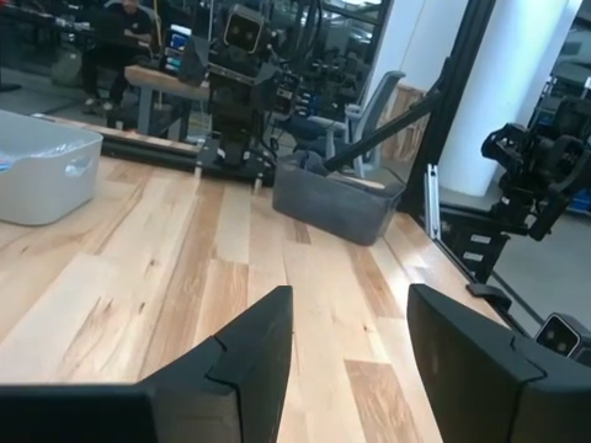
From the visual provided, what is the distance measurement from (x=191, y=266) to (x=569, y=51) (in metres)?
5.214

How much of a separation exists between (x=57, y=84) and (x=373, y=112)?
3.502 m

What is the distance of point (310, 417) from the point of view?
28.7 centimetres

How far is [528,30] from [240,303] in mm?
4407

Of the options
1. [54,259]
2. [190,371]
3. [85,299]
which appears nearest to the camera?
[190,371]

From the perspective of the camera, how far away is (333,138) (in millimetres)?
2420

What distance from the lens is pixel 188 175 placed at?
0.710 metres

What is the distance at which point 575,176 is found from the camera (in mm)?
674

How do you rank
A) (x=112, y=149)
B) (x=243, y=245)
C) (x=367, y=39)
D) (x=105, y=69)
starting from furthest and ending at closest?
(x=367, y=39), (x=105, y=69), (x=112, y=149), (x=243, y=245)

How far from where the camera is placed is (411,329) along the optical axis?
0.102m

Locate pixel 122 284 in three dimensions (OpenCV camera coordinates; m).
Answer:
(-0.163, 0.060, 0.386)

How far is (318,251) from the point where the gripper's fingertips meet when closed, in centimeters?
43.7

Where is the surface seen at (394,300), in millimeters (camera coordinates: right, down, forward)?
(118, 95, 468)

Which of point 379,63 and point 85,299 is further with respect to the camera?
point 379,63

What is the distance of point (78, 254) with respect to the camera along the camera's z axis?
41.5 cm

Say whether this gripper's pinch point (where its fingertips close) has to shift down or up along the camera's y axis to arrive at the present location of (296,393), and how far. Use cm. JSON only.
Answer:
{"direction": "down", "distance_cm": 11.3}

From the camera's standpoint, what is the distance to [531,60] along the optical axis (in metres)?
3.733

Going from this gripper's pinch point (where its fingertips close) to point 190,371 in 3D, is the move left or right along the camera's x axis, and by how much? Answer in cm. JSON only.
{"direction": "left", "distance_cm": 3.3}

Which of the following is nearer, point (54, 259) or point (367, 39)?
point (54, 259)

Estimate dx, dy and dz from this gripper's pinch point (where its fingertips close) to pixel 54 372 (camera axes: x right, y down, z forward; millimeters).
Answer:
(-181, 83, 171)

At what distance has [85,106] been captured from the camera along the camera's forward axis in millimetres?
3938

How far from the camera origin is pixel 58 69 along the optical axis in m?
4.066

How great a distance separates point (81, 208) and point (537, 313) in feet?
8.427

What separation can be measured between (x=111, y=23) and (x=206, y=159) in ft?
11.977

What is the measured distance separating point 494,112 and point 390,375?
4.282 meters

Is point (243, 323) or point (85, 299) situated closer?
point (243, 323)

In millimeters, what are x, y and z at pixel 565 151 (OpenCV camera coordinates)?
(497, -128, 700)
